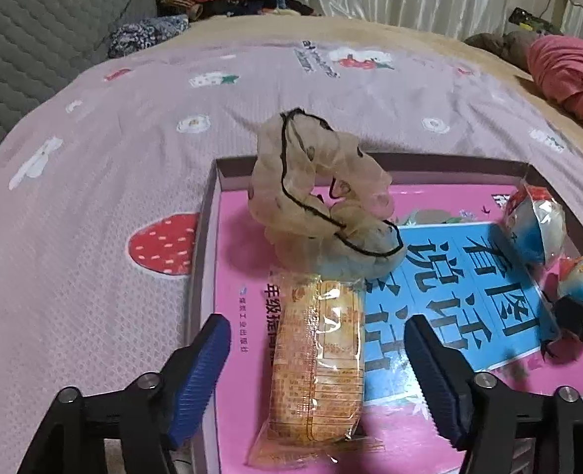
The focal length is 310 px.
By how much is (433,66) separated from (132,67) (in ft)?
2.03

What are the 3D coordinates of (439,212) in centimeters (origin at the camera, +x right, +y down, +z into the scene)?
(11.6, -2.0, 22.1)

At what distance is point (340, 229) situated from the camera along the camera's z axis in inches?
6.69

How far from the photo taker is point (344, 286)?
0.470 ft

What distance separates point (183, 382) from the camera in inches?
2.95

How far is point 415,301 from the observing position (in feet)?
0.56

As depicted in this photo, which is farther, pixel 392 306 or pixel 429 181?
pixel 429 181

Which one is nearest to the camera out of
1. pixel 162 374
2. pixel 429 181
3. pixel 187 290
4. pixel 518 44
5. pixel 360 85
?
pixel 162 374

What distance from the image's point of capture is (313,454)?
113 millimetres

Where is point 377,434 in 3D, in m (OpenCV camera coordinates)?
(0.039, 0.094, 0.119)

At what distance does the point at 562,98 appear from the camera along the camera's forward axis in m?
0.49

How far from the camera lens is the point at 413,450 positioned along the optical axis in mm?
111

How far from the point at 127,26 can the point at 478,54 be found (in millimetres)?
1295

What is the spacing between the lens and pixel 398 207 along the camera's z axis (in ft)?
0.73

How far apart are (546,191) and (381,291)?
154 millimetres

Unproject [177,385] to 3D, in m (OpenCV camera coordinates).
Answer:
(-0.032, 0.040, 0.073)

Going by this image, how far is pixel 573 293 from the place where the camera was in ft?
0.42

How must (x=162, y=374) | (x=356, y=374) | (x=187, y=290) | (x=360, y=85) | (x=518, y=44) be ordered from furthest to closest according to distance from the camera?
1. (x=518, y=44)
2. (x=360, y=85)
3. (x=187, y=290)
4. (x=356, y=374)
5. (x=162, y=374)

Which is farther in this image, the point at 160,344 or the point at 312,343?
the point at 160,344

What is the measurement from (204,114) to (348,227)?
0.743 ft

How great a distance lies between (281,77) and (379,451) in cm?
43.4

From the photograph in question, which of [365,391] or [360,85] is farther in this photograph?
[360,85]

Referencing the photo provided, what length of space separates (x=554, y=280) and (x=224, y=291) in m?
0.24
